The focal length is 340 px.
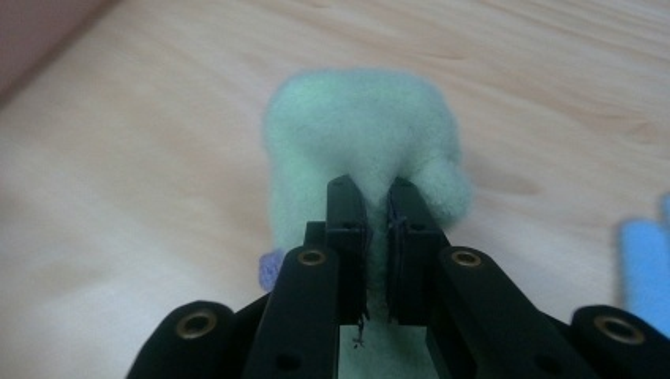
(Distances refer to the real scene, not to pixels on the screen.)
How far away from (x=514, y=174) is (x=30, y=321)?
0.257 metres

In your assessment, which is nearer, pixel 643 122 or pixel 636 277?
pixel 636 277

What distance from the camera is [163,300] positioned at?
0.169 m

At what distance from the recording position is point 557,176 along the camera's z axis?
7.06 inches

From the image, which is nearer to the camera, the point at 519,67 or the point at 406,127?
the point at 406,127

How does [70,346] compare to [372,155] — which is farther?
[70,346]

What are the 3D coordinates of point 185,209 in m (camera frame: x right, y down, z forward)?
(-0.081, 0.011, 0.186)

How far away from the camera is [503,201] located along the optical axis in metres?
0.176

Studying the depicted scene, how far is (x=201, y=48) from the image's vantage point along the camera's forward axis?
0.741 ft

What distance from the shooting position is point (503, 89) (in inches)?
7.90

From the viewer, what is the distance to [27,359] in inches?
6.44

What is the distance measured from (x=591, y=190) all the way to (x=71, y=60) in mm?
325

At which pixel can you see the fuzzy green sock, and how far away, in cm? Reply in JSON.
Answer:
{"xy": [364, 128], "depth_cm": 8.9}

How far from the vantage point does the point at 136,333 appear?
16.5cm

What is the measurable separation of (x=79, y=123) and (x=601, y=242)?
298mm

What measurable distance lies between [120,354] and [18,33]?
0.653ft

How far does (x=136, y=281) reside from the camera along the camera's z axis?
17.4cm

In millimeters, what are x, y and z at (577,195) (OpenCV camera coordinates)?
(125, 3, 175)
